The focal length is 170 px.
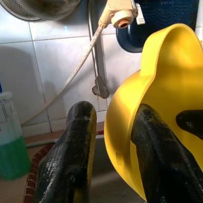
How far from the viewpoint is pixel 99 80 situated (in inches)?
19.00

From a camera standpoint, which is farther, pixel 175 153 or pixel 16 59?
pixel 16 59

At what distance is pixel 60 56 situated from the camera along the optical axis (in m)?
0.49

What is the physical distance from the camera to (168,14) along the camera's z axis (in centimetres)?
51.2

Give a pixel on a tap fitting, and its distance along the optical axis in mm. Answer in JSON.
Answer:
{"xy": [120, 13], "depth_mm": 310}

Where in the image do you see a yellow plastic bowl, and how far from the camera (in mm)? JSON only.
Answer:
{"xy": [177, 106], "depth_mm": 174}

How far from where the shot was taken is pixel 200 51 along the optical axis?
0.13 metres

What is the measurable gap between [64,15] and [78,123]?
15.92 inches

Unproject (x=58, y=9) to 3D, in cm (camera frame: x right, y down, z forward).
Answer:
(-9.8, -20.6, 37.5)

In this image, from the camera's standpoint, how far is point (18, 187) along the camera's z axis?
0.32 meters

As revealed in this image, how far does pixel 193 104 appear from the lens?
0.17m

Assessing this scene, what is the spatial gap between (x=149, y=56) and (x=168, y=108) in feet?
0.28

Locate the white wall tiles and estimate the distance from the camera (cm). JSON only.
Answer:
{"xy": [29, 63], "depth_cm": 47.4}

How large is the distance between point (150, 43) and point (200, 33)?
615 mm

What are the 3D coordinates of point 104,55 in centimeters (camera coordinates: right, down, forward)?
(0.8, -14.6, 53.2)

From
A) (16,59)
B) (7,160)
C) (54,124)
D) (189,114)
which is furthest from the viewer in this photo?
(54,124)

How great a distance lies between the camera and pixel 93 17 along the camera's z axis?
1.536 feet

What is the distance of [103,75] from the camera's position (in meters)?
0.54

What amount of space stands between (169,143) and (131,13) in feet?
1.02

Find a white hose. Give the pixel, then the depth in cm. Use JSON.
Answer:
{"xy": [69, 80], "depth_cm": 49.0}

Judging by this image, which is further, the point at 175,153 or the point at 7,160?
the point at 7,160
